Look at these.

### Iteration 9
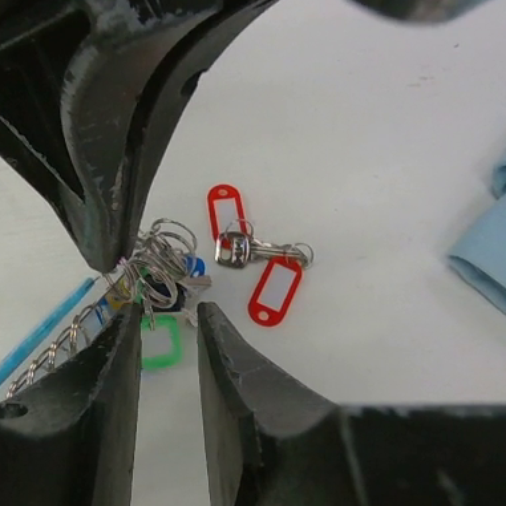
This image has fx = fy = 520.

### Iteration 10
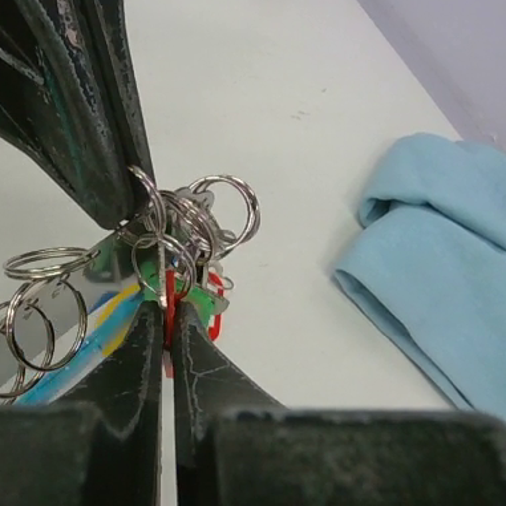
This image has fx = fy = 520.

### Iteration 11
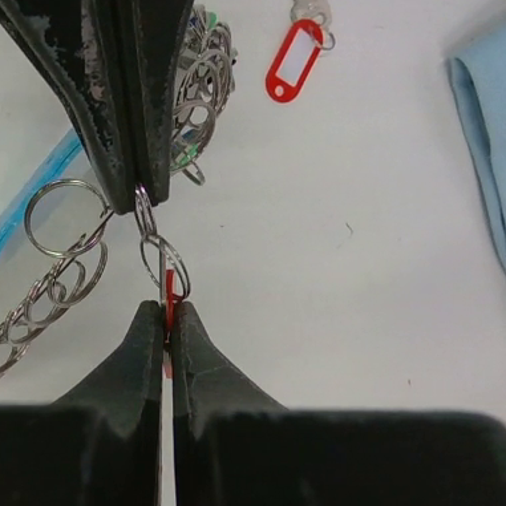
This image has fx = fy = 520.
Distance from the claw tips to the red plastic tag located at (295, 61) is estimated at 20.0 cm.
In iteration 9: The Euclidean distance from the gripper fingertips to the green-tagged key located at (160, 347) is 14.3 cm.
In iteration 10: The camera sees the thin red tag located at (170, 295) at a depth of 13.8 cm.
